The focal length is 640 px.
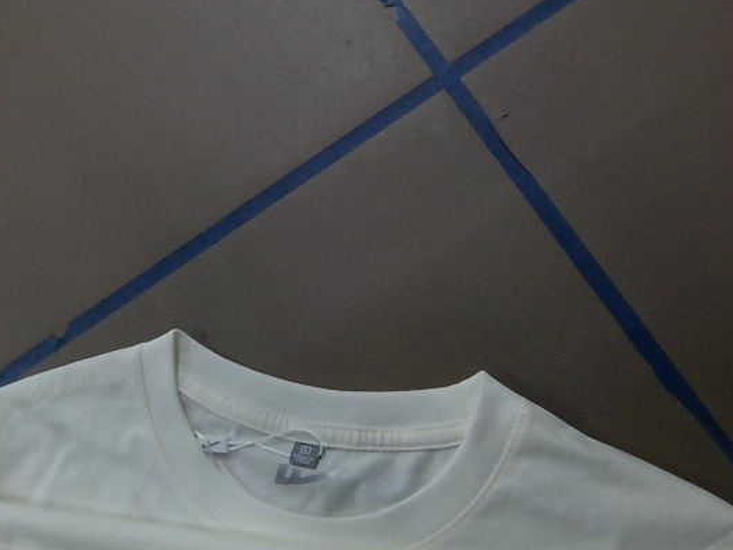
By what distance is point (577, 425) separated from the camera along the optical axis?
313mm

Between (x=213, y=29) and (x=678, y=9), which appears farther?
(x=213, y=29)

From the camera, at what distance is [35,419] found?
0.351m

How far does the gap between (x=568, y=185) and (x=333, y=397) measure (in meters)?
0.162

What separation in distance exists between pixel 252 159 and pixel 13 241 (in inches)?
6.07

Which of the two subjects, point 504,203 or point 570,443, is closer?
point 570,443

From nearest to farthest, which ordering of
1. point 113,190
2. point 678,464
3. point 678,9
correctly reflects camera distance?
1. point 678,464
2. point 678,9
3. point 113,190

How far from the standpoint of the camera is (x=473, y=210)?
0.337 m

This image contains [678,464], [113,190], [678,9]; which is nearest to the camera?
[678,464]

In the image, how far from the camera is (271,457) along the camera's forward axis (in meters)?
0.331

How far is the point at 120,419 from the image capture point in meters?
0.346

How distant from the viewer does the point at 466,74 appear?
349 millimetres

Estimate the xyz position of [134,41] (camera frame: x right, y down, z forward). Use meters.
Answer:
(-0.144, -0.145, 0.388)

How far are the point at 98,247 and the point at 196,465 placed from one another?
13.7 cm

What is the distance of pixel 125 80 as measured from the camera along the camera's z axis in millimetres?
385

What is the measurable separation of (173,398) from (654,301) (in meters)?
0.249

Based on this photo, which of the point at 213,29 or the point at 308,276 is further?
the point at 213,29

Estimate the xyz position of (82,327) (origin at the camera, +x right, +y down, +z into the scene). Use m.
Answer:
(-0.160, 0.030, 0.359)

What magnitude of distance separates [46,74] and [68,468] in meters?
0.239

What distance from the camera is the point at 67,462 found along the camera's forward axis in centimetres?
34.6

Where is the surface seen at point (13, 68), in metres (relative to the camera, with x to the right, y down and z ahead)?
(-0.227, -0.132, 0.400)

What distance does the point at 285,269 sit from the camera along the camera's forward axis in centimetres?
34.8

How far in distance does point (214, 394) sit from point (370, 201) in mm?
132
